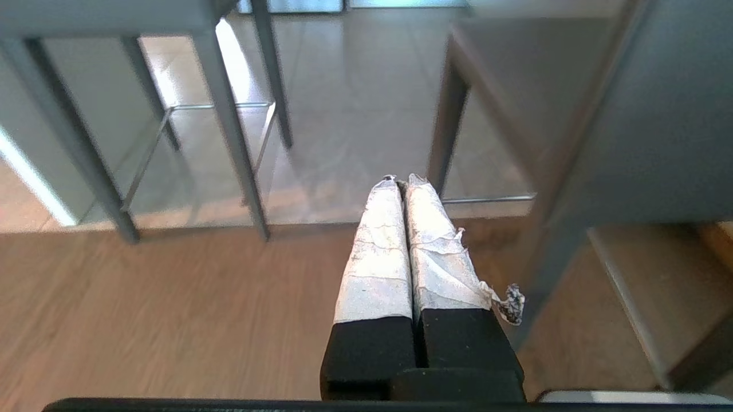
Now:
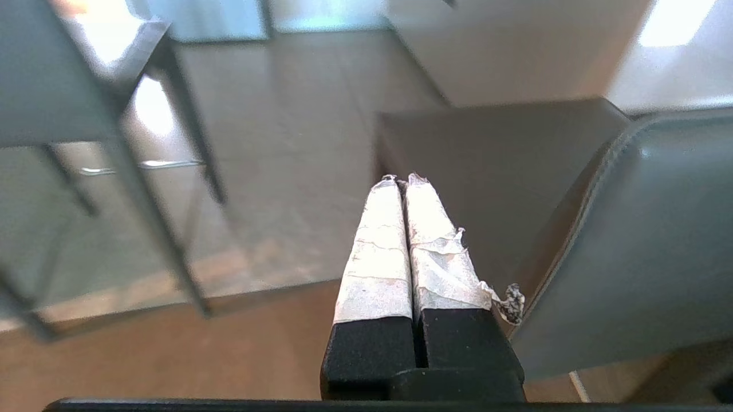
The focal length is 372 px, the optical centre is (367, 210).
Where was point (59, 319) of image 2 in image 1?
[142, 227]
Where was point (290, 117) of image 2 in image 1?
[357, 80]
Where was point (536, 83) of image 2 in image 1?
hidden
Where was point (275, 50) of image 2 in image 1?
[348, 23]
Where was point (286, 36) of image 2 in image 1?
[358, 11]
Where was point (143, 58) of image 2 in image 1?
out of view
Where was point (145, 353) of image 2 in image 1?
[210, 262]
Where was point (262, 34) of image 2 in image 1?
[336, 7]
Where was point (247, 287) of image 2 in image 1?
[305, 219]
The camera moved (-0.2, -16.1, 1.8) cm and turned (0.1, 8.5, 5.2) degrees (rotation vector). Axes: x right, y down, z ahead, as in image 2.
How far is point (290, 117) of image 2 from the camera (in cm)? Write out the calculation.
Same point in image 1: (357, 80)
Lens distortion: small
With the camera's turn undone = (357, 80) rotated by (-0.1, -8.5, -5.2) degrees = (289, 82)
Shift in y = 82 - 117 = -35 px
Pixels from centre = 82 - 210 = -128 px
Depth = (focal length · move down - pixels from centre · move ahead) / shift = (372 · (-16.1) - (-128) · 1.8) / (-35) = (-5989.2 - (-230.4)) / (-35) = -5758.8 / (-35) = 164.5 cm
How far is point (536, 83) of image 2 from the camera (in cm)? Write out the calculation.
Same point in image 1: hidden, so can't triangulate
Depth by eye ≈ 101.0 cm
